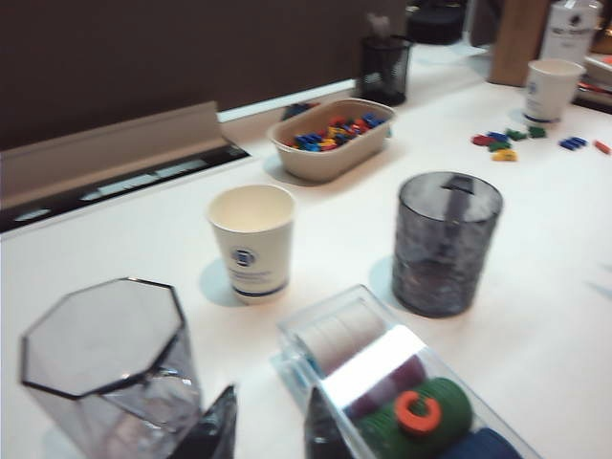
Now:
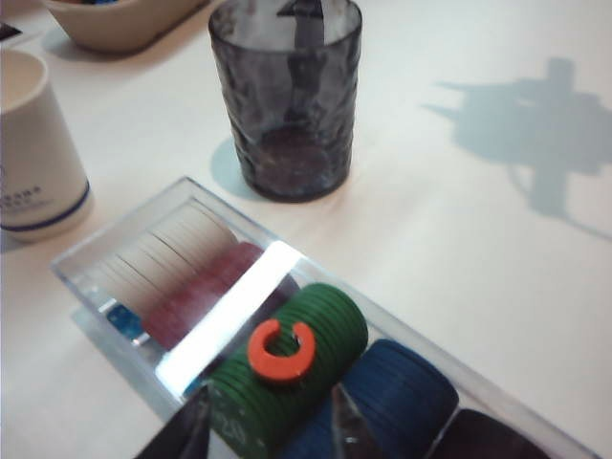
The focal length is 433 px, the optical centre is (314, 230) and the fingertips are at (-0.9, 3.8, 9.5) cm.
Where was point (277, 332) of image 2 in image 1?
[416, 399]
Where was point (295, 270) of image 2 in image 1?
[428, 364]
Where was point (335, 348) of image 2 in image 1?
[450, 423]
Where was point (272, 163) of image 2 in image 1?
[417, 284]
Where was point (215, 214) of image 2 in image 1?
[376, 313]
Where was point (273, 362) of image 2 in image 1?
[411, 418]
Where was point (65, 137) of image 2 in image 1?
[292, 243]
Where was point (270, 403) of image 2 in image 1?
[404, 445]
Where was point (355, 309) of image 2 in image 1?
[468, 402]
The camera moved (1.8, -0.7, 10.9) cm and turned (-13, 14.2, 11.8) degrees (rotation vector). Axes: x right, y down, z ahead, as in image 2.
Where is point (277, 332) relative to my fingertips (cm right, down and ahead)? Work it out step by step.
In image 1: (416, 399)
Lens distortion: small
With the camera's turn undone = (416, 399) rotated by (13, -14.2, -11.8) degrees = (324, 279)
Parallax in y = 279 − 332 = -53 px
Pixels from centre = 279 − 230 = 49 px
Depth = (focal length × move down − pixels from centre × move ahead) / parallax = (433 × (-0.7) − 49 × 10.9) / (-53) = (-303.1 − 534.1) / (-53) = -837.2 / (-53) = 15.8 cm
Right of the camera = (x − centre x) × depth / focal length = (277 − 314) × 15.8 / 433 = -1.4 cm
Down from the camera = (y − centre y) × depth / focal length = (332 − 230) × 15.8 / 433 = 3.7 cm
Offset = (right, down, depth) − fingertips = (-1.4, 3.7, 15.8) − (-0.9, 3.8, 9.5) = (-0.5, -0.1, 6.3) cm
Between the fingers? no
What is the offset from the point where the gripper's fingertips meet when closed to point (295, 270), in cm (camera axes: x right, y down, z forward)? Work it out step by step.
In image 1: (428, 364)
Lens distortion: small, but the parallax is too slight for a reliable depth
Estimated depth ≈ 19.6 cm
Right of the camera = (x − centre x) × depth / focal length = (295 − 314) × 19.6 / 433 = -0.9 cm
Down from the camera = (y − centre y) × depth / focal length = (270 − 230) × 19.6 / 433 = 1.8 cm
Offset = (right, down, depth) − fingertips = (-0.9, 1.8, 19.6) − (-0.9, 3.8, 9.5) = (0.0, -2.0, 10.1) cm
Between the fingers? no
